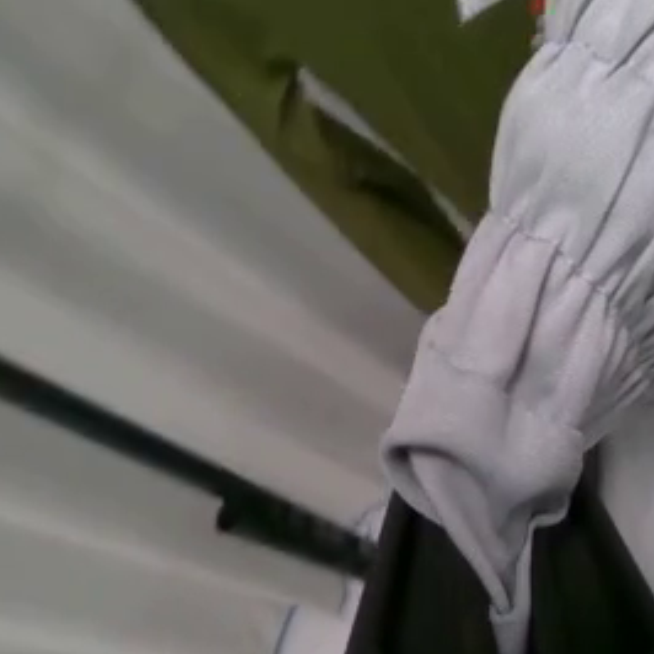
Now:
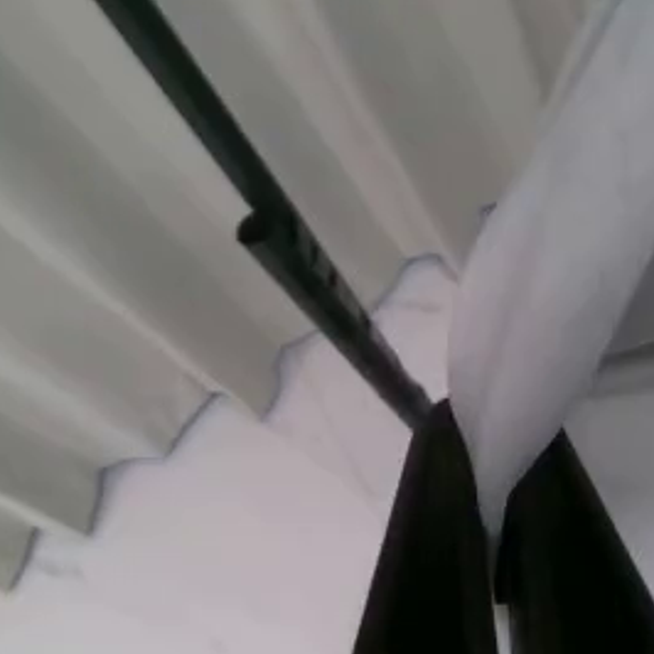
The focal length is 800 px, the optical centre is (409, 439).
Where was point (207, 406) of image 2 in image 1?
[290, 621]
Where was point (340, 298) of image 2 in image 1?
[320, 535]
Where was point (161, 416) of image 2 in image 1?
[253, 646]
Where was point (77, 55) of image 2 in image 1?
[77, 387]
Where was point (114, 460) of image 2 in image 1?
out of view
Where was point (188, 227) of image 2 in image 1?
hidden
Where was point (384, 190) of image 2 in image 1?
[368, 381]
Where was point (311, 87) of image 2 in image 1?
[271, 329]
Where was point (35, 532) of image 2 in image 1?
out of view
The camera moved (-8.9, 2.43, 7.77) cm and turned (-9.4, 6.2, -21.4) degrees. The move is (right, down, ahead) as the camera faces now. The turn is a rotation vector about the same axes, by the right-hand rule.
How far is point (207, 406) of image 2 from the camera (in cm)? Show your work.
Same point in image 1: (290, 621)
Lens distortion: small
With the camera's turn undone = (290, 621) rotated by (9.4, -6.2, 21.4) degrees = (170, 421)
Parallax in x = 170 - 207 = -37 px
Pixels from centre = 170 - 409 = -239 px
Depth = (focal length * move right - pixels from centre * move ahead) / parallax = (800 * (-8.9) - (-239) * 7.77) / (-37) = (-7120 - (-1857.03)) / (-37) = -5262.97 / (-37) = 142.2 cm
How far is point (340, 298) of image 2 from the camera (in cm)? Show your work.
Same point in image 1: (320, 535)
Lens distortion: small
With the camera's turn undone = (320, 535) rotated by (9.4, -6.2, 21.4) degrees = (228, 351)
Parallax in x = 228 - 340 = -112 px
Pixels from centre = 228 - 409 = -181 px
Depth = (focal length * move right - pixels from centre * move ahead) / parallax = (800 * (-8.9) - (-181) * 7.77) / (-112) = (-7120 - (-1406.37)) / (-112) = -5713.63 / (-112) = 51.0 cm
